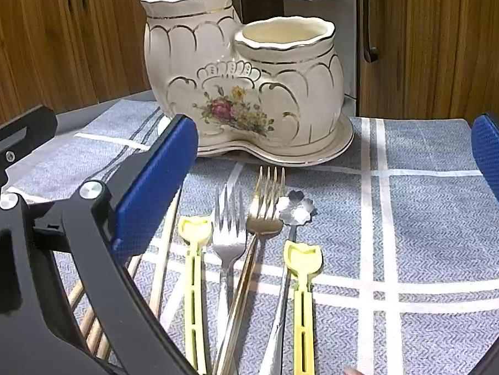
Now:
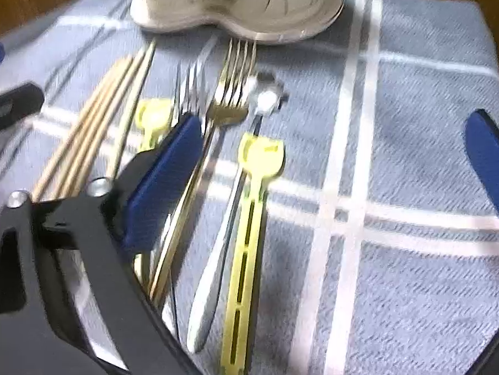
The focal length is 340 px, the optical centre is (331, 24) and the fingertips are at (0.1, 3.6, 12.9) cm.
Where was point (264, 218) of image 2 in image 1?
[314, 305]
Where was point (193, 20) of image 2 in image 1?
[221, 147]
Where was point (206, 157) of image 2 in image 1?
[253, 263]
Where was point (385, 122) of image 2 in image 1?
[402, 223]
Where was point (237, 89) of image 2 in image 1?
[271, 205]
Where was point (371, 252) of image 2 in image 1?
[409, 319]
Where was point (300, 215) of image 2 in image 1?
[344, 299]
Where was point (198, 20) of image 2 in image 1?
[226, 147]
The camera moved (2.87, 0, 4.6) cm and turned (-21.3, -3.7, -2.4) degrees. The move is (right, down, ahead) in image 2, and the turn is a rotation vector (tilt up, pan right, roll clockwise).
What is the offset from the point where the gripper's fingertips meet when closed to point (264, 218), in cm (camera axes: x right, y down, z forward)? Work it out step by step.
Same point in image 1: (314, 305)
Lens distortion: too large to triangulate
Estimated depth ≈ 14.6 cm
Right of the camera ≈ -3.3 cm
Down from the camera ≈ 9.6 cm
From the fingertips = (right, down, depth) - fingertips = (-3.3, 9.6, 14.6) - (0.1, 3.6, 12.9) = (-3.4, 6.0, 1.7) cm
Would the fingertips close on that exact spot? no
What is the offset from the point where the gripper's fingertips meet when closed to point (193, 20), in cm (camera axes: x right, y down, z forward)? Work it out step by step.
Same point in image 1: (221, 147)
Lens distortion: significant, but it mostly cancels in the depth
Without the rotation = (221, 147) rotated by (21.3, 3.7, 2.4) degrees = (248, 11)
Parallax in x = 248 - 193 = 55 px
Pixels from centre = 248 - 331 = -83 px
Depth = (focal length × move right - pixels from centre × move ahead) / parallax = (340 × 2.87 - (-83) × 4.6) / 55 = (975.8 - (-381.8)) / 55 = 1357.6 / 55 = 24.7 cm
Right of the camera ≈ -10.6 cm
Down from the camera ≈ -0.3 cm
From the fingertips = (right, down, depth) - fingertips = (-10.6, -0.3, 24.7) - (0.1, 3.6, 12.9) = (-10.7, -3.9, 11.8) cm
Would the fingertips close on that exact spot? no
